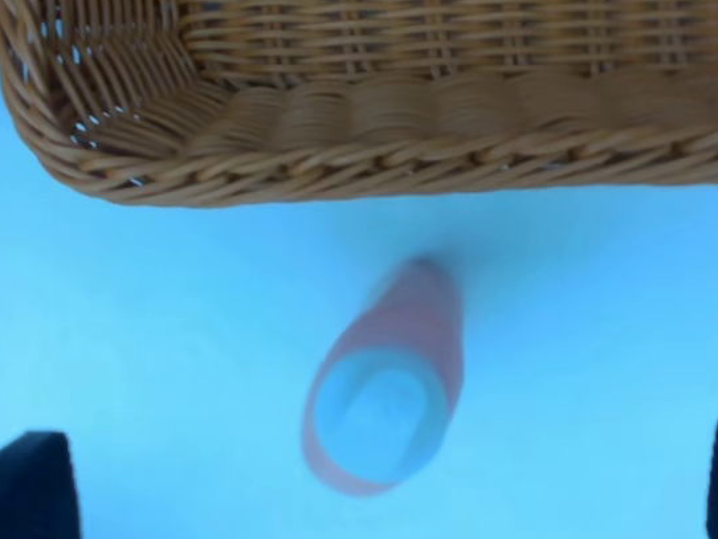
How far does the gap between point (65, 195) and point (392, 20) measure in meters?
0.13

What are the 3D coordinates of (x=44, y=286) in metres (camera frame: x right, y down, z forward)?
(-0.113, 0.006, 0.291)

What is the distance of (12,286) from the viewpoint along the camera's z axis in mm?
292

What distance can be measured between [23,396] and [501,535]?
0.589 ft

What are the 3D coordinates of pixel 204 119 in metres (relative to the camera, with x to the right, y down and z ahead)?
(-0.048, -0.047, 0.249)

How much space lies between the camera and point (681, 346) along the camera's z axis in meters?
0.28

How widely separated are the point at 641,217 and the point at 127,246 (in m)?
0.18

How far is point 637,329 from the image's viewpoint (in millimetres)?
277

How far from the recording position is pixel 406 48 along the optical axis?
0.882ft

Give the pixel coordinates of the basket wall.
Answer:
(408, 138)

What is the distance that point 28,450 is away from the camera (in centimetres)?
10.9

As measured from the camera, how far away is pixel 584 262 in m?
0.28

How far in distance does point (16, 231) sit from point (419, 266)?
14.5cm

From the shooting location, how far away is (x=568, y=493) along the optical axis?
0.28 meters

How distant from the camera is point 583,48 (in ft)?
0.87

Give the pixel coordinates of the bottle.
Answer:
[388, 395]
